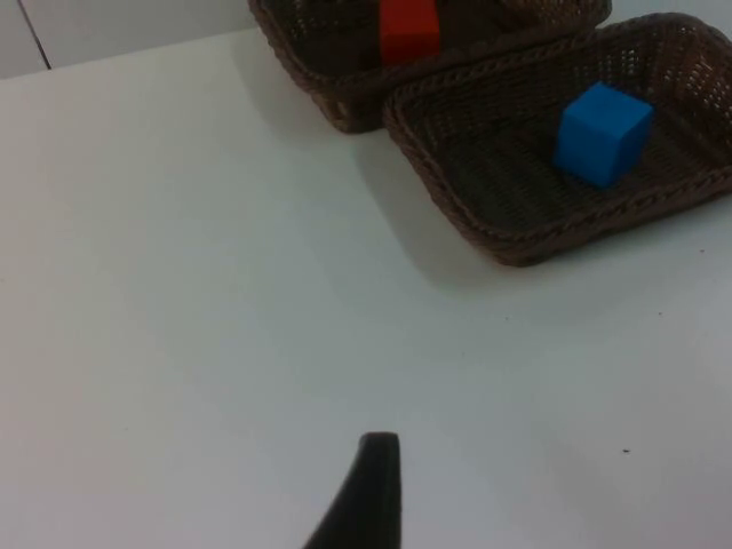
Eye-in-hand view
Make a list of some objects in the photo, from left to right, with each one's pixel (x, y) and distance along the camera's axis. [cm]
- brown wicker basket: [329, 48]; 68.1 cm
- red block: [408, 29]; 60.0 cm
- brown wicker basket: [479, 137]; 58.8 cm
- blue cube: [603, 134]; 51.4 cm

